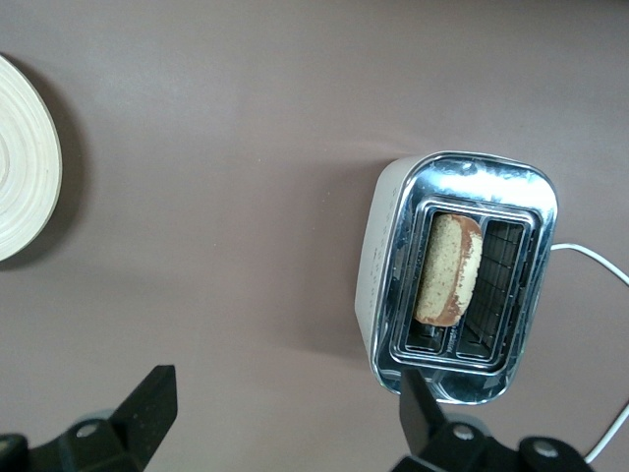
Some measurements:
tool tip to the bread along axis:
17.3 centimetres
Wrist image vertical direction from the tool axis for the bread:
up
the bread offset from gripper (L/R):
12.8 centimetres to the right
